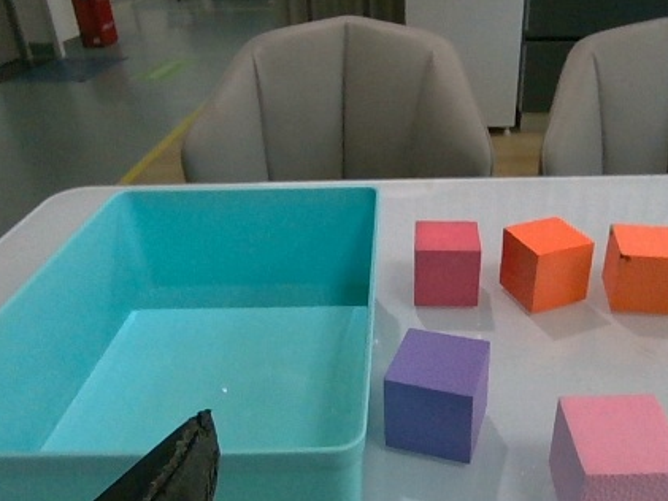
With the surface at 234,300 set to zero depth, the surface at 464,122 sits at 33 cm.
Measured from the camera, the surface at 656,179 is 80 cm away.
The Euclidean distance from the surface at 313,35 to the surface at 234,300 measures 60 cm.
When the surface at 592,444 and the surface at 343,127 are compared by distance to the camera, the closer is the surface at 592,444.
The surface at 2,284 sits 66 cm from the camera.
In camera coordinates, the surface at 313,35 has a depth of 105 cm.
